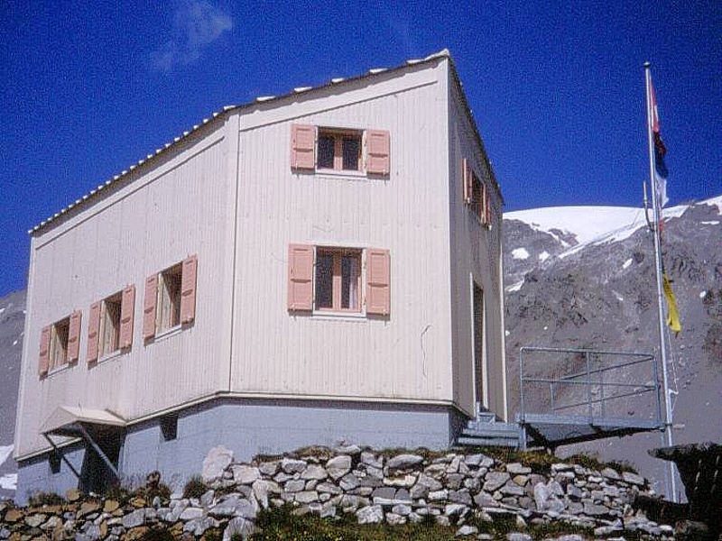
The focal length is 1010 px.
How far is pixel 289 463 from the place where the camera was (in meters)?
18.8

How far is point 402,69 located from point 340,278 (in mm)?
4903

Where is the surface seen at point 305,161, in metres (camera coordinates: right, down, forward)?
(-1.19, -2.32, 21.56)

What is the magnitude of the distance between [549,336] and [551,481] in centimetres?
5822

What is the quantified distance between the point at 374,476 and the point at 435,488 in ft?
3.79

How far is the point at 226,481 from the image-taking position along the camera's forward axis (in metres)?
18.9

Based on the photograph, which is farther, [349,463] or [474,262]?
[474,262]

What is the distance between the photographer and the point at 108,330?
2506cm

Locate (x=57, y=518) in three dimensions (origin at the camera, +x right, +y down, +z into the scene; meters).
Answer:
(-5.98, 4.90, 19.88)

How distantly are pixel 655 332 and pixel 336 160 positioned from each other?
164 ft

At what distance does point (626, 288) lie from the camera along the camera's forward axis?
76.2 metres

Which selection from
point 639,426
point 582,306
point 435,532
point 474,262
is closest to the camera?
point 435,532

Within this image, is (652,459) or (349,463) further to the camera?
(652,459)

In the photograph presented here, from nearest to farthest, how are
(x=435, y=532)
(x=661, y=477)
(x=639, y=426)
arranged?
1. (x=435, y=532)
2. (x=639, y=426)
3. (x=661, y=477)

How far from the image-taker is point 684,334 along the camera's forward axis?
6506cm

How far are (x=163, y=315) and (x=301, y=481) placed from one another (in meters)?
6.28

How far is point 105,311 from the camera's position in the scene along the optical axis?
25.1 metres

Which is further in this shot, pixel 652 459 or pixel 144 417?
pixel 652 459

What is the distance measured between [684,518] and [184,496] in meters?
9.03

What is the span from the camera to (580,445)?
59.6 metres

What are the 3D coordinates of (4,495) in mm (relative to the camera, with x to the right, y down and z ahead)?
(-23224, 14651, 65625)

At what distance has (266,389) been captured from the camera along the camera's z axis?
20.1 metres

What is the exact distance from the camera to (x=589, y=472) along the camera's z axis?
63.1 feet
